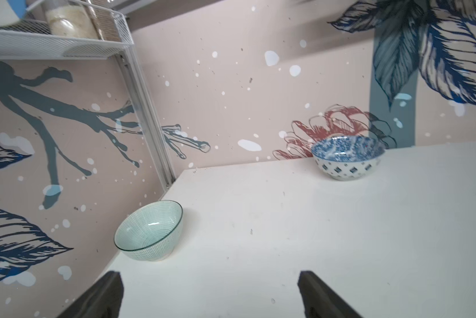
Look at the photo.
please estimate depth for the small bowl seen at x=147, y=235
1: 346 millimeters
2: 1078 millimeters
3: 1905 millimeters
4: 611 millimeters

1

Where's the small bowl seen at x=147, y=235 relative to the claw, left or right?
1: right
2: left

2

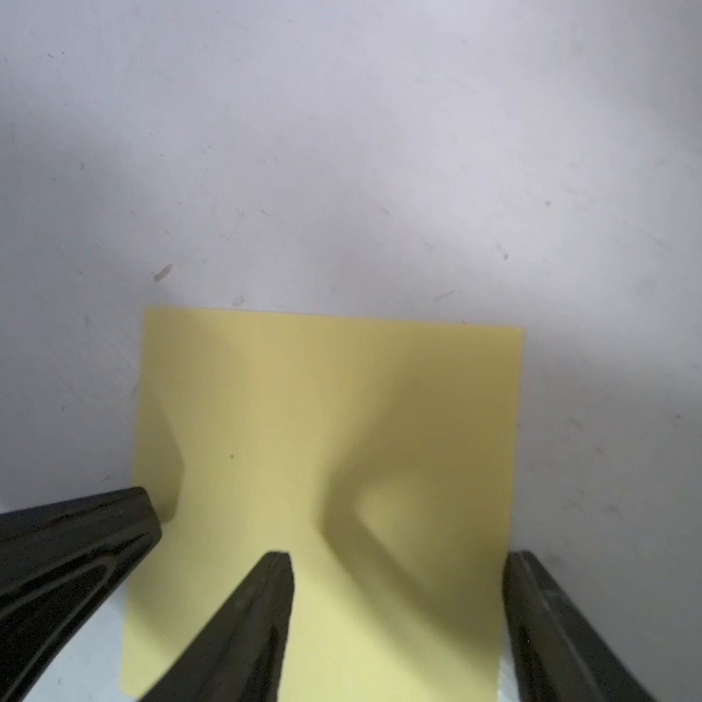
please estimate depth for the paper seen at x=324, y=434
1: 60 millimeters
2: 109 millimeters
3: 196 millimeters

2

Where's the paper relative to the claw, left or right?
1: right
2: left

2

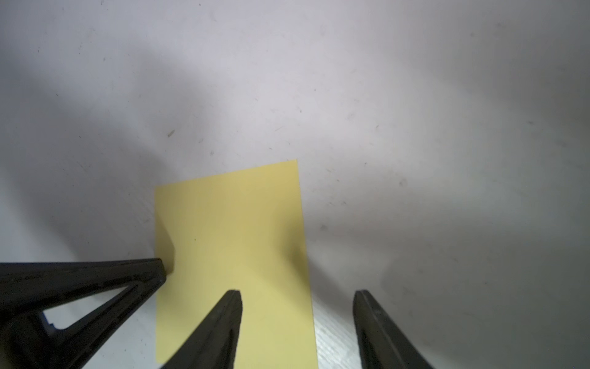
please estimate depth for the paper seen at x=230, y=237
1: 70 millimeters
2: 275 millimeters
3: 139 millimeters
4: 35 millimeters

3

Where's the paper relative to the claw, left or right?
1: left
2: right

1

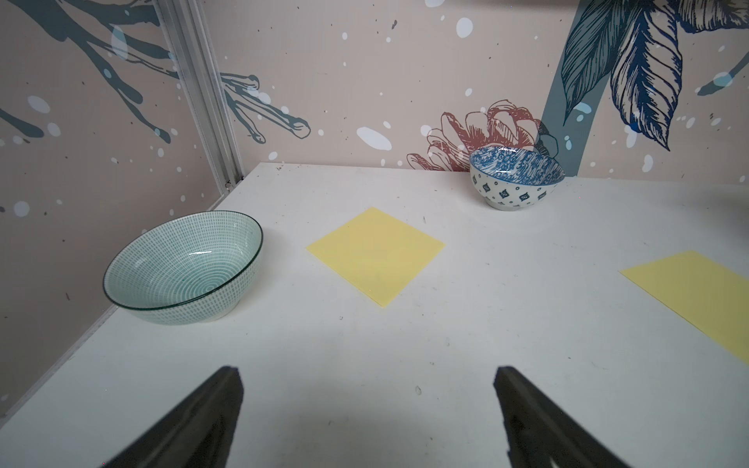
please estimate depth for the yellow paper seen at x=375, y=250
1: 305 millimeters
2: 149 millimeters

1

